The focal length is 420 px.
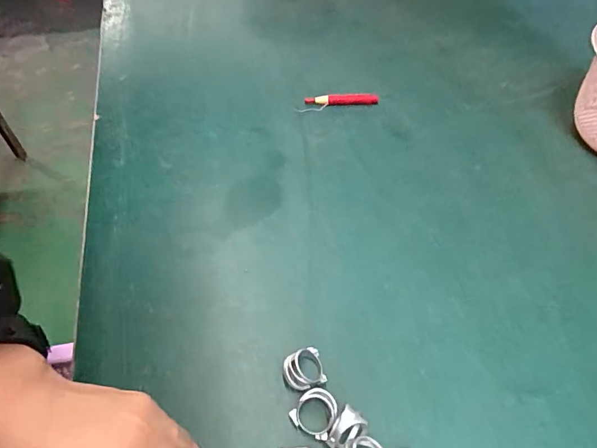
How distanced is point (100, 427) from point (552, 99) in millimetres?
498

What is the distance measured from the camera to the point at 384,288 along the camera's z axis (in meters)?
0.300

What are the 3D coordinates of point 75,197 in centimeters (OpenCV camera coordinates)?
(-68.8, -8.0, 123.6)

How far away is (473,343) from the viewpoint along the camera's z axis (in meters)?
0.275

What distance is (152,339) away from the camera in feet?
0.861

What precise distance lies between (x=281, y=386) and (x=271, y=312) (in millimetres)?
48

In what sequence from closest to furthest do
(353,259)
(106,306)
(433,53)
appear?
1. (106,306)
2. (353,259)
3. (433,53)

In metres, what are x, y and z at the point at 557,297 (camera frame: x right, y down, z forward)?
(0.177, 0.050, 0.300)

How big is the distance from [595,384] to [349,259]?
16.5 cm

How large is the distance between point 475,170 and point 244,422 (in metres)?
0.292

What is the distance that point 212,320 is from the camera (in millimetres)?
273

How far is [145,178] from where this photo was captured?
0.349 metres

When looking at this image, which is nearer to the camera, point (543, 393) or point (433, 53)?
point (543, 393)

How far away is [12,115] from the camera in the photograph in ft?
4.548

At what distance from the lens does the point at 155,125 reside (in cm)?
38.9

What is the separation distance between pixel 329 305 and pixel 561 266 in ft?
0.569

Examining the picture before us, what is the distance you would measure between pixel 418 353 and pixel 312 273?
88 millimetres

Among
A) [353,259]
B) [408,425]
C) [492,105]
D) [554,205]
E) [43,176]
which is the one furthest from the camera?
[43,176]

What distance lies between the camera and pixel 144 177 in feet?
1.147

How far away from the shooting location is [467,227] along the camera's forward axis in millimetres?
338

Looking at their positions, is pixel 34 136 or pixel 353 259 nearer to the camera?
pixel 353 259

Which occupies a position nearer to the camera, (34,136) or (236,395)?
(236,395)

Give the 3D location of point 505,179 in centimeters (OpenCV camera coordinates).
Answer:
(18.0, -3.9, 37.8)
